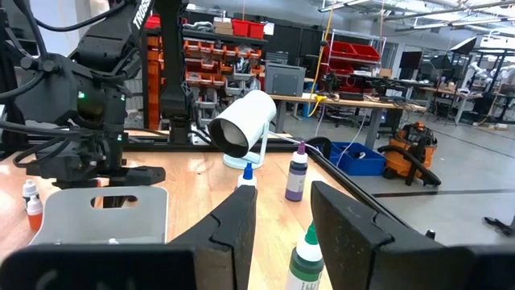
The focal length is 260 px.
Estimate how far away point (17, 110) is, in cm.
56.4
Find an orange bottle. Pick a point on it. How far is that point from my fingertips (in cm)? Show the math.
Where the fingertips would meet: at (284, 190), depth ≈ 10.9 cm
Orange bottle: at (35, 205), depth ≈ 35.6 cm
Forward = object depth − fingertip depth = 35.6 − 10.9 = 24.7 cm
Right of the fingertips ≈ -31.9 cm
Down from the fingertips ≈ 6.4 cm
Straight-line distance = √(forward² + right² + down²) = √(24.7² + (-31.9)² + 6.4²) = 40.8 cm
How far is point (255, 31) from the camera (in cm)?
206.8
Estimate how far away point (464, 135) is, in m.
4.594
